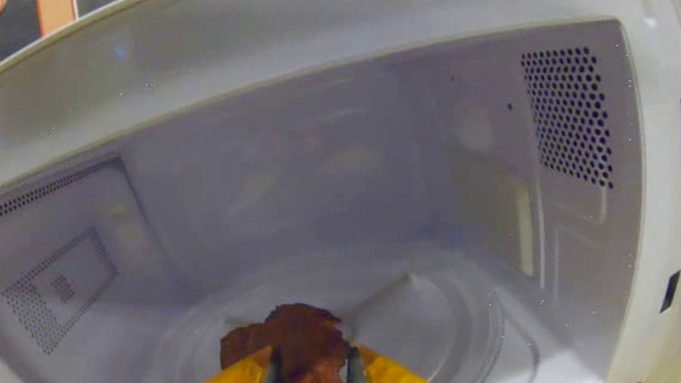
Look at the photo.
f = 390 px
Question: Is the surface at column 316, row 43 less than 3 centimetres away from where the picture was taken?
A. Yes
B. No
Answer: B

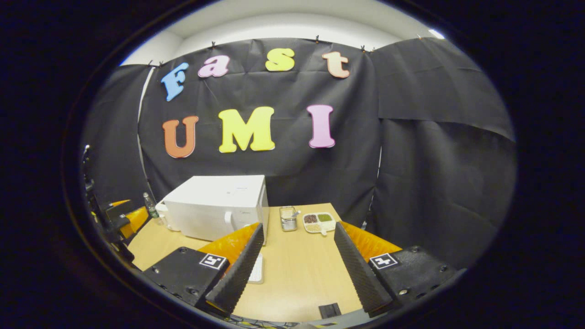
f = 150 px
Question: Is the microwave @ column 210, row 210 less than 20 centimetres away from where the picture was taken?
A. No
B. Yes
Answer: A

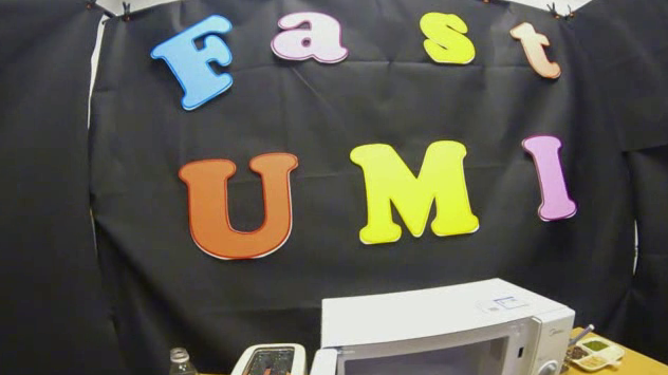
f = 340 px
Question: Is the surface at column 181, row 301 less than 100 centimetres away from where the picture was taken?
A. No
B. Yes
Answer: B

